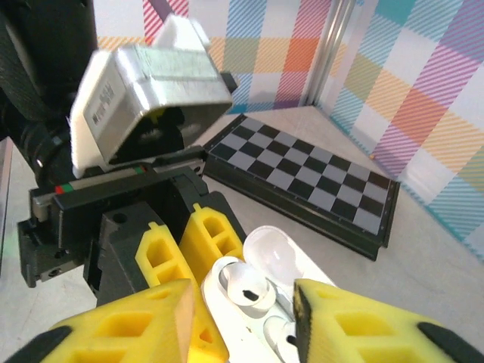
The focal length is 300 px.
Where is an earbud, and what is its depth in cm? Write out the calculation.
Pixel: (249, 290)
Edges: (225, 266), (268, 309)
Apparent size = √((268 − 225)² + (309 − 266)²) = 61 px
Physical size ≈ 2.3 cm
Distance from the camera = focal length × physical size / apparent size = 300 × 2.3 / 61 = 11.3 cm
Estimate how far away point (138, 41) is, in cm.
58.7
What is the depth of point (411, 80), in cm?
60.9
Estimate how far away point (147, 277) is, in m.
0.11
